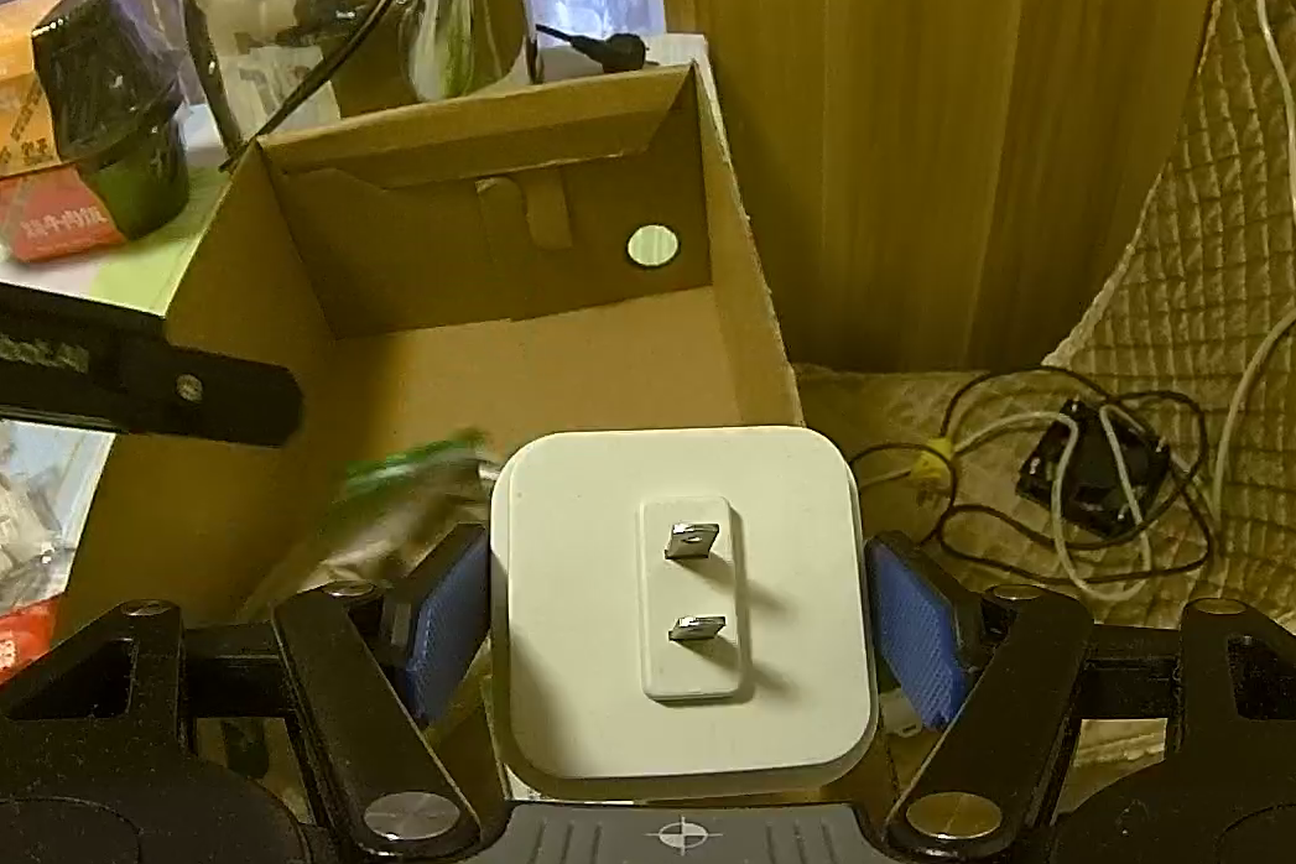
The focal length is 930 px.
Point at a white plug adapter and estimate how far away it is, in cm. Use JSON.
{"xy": [685, 597], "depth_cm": 11.8}
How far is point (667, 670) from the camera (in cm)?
11.3
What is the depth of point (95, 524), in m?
0.235
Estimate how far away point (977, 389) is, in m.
0.839
